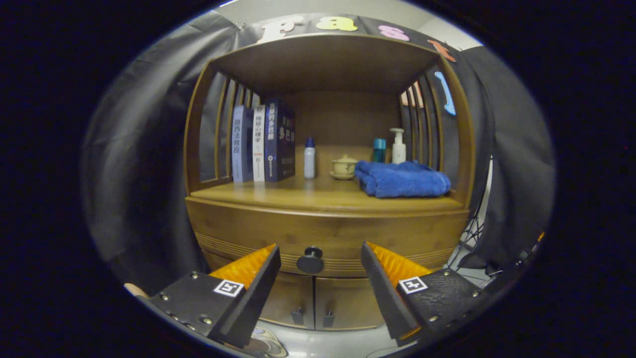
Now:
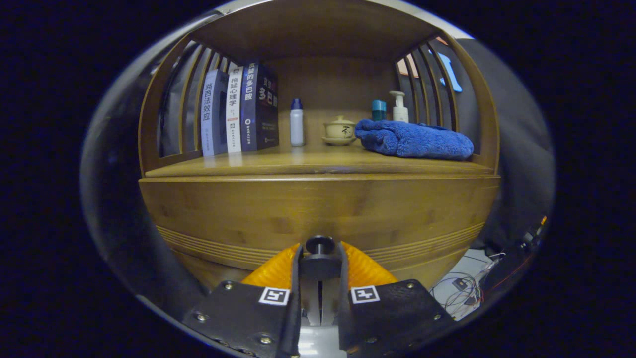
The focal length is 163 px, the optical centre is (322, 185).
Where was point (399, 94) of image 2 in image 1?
[399, 131]
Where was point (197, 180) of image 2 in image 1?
[237, 206]
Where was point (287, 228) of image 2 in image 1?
[294, 240]
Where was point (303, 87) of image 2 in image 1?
[317, 124]
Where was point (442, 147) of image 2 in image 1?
[413, 190]
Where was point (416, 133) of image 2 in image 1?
[390, 180]
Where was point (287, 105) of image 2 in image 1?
[303, 140]
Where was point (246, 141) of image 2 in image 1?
[269, 174]
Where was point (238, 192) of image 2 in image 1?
[266, 217]
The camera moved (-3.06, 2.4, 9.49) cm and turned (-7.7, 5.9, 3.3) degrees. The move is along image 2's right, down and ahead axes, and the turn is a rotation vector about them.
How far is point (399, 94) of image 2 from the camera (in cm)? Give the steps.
Match in image 1: (399, 131)
Lens distortion: too large to triangulate
Estimated depth: about 34.3 cm
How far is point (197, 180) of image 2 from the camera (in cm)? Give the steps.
Match in image 1: (237, 206)
Lens distortion: too large to triangulate
Estimated depth: about 13.8 cm
